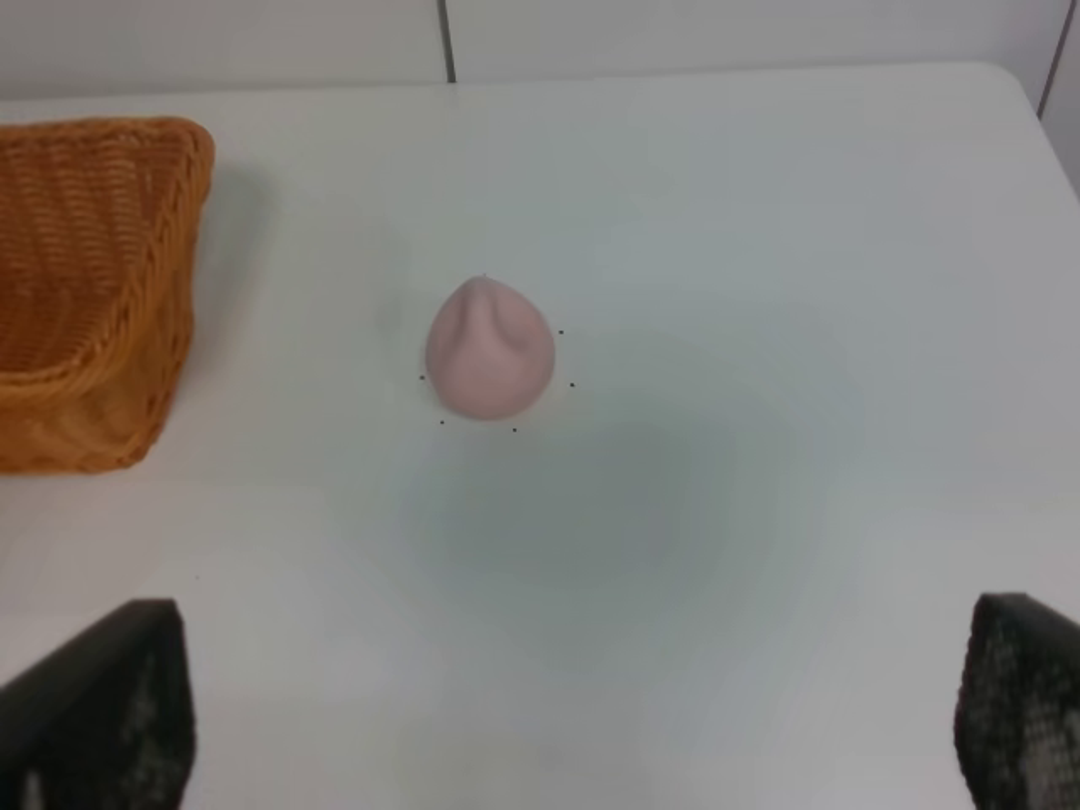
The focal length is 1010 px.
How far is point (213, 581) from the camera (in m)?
0.444
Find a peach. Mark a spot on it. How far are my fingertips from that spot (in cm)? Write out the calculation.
Where the fingertips would meet: pixel (576, 672), depth ~ 12.0 cm
Peach: pixel (490, 350), depth ~ 48.1 cm
Ahead = object depth - fingertip depth = 48.1 - 12.0 = 36.1 cm
Right of the fingertips ~ -2.7 cm
Down from the fingertips ~ -6.0 cm
Straight-line distance = sqrt(ahead**2 + right**2 + down**2) = sqrt(36.1**2 + (-2.7)**2 + (-6.0)**2) = 36.7 cm
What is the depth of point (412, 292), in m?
0.555
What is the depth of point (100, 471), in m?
0.487
